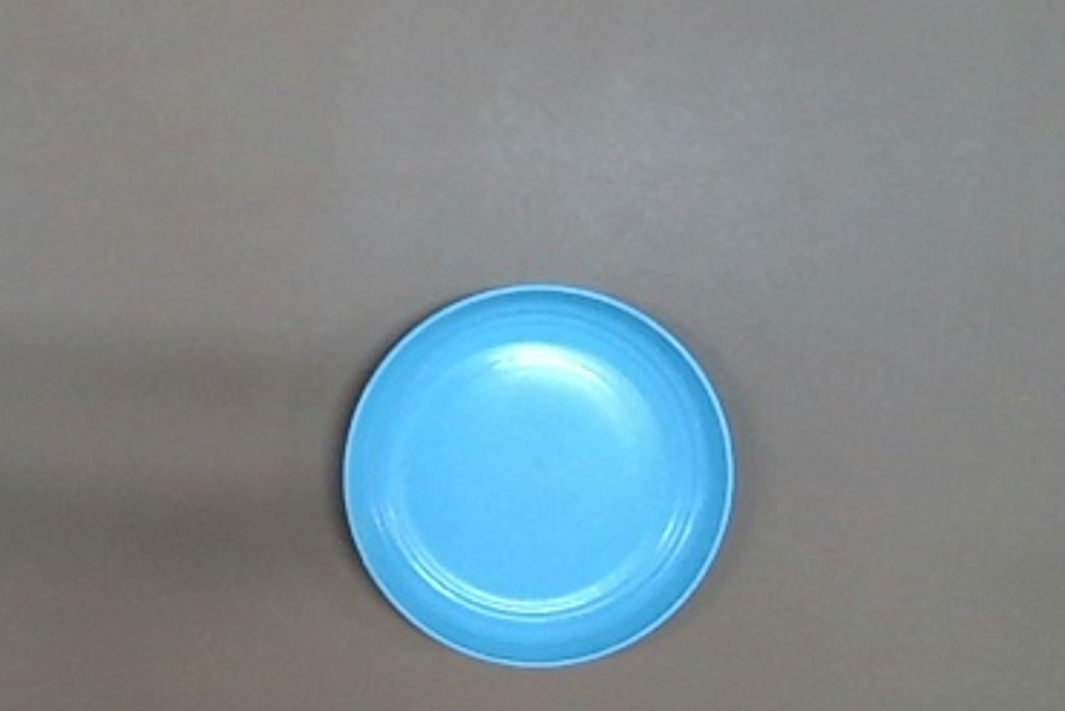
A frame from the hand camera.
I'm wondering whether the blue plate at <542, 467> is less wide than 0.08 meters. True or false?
False
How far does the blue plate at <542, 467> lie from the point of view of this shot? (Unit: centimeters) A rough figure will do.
Around 58 centimeters.
